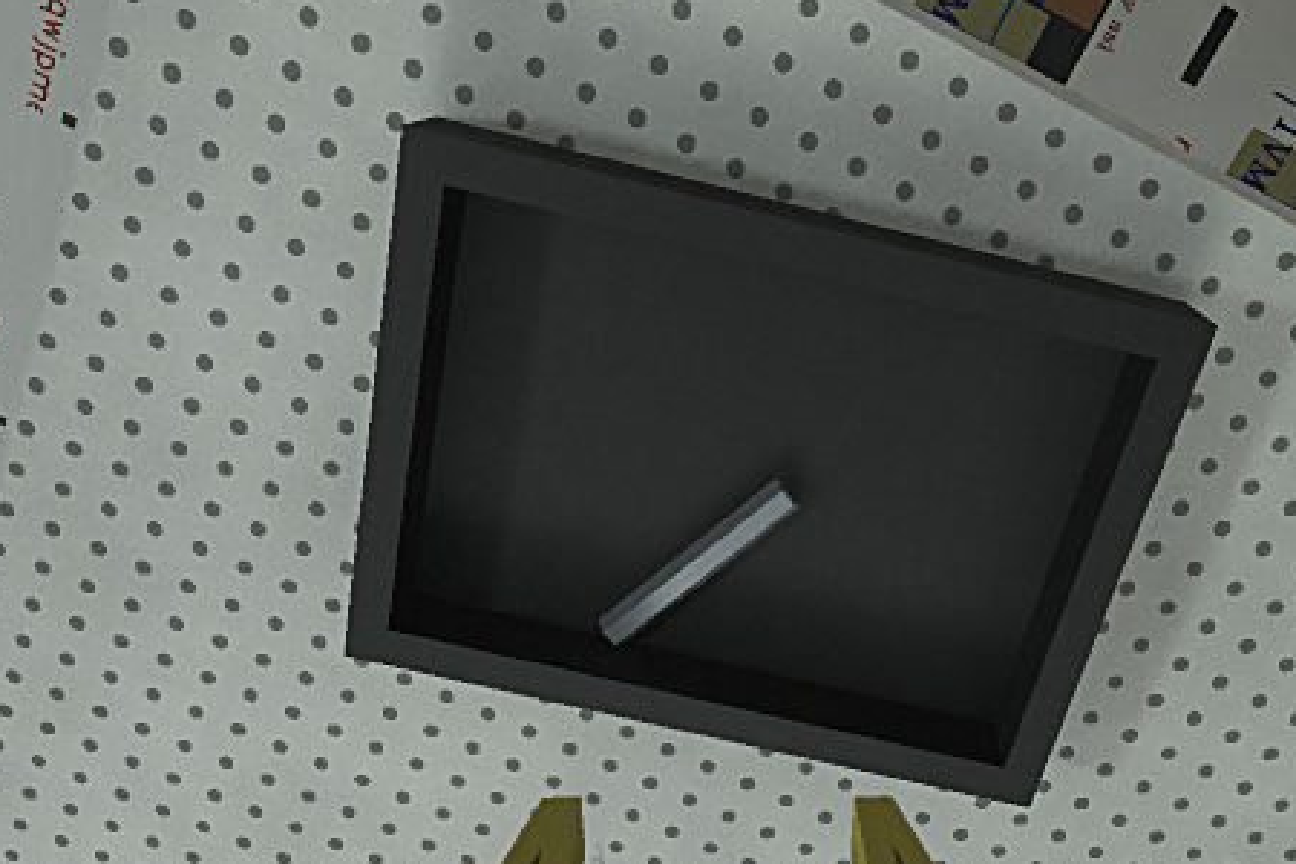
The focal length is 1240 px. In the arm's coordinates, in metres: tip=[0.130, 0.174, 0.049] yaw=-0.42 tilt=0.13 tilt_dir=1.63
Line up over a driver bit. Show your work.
Driver bit: at (701, 563)
Going straight down, the gripper lands at: (755, 472)
Gap right in the image ~ -0.009 m
Gap up in the image ~ -0.015 m
Image right, in the arm's axes = (cos(yaw), sin(yaw)) = (cos(-0.42), sin(-0.42)) = (0.913, -0.408)
Image up, in the arm's axes = (-sin(yaw), cos(yaw)) = (0.408, 0.913)
Move = gap right * image right + gap up * image up = -0.009 * (0.913, -0.408) + (-0.015) * (0.408, 0.913) = (-0.014, -0.010) m
Target = tip + move = (0.130, 0.174) + (-0.014, -0.010) = (0.116, 0.164) m
Length of the move = sqrt((-0.014)**2 + (-0.010)**2) = 0.017 m
Already lined up (within 0.02 m)? 0.017 < 0.02, so yes
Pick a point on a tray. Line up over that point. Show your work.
Tray: at (718, 390)
Going straight down, the gripper lands at: (755, 472)
Gap right in the image ~ -0.007 m
Gap up in the image ~ 0.015 m
Image right, in the arm's axes = (cos(yaw), sin(yaw)) = (cos(-0.42), sin(-0.42)) = (0.913, -0.408)
Image up, in the arm's axes = (-sin(yaw), cos(yaw)) = (0.408, 0.913)
Move = gap right * image right + gap up * image up = -0.007 * (0.913, -0.408) + 0.015 * (0.408, 0.913) = (0.000, 0.017) m
Target = tip + move = (0.130, 0.174) + (0.000, 0.017) = (0.130, 0.191) m
Length of the move = sqrt(0.000**2 + 0.017**2) = 0.017 m
Already lined up (within 0.02 m)? 0.017 < 0.02, so yes
